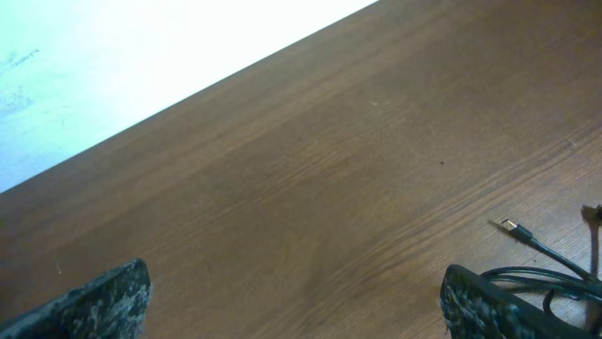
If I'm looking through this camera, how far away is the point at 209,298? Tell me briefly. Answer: From where the picture was taken, the point at 209,298 is about 38.2 cm away.
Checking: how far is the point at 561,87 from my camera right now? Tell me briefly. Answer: The depth of the point at 561,87 is 45.7 cm.
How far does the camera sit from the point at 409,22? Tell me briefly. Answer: The estimated depth of the point at 409,22 from the camera is 55.6 cm.
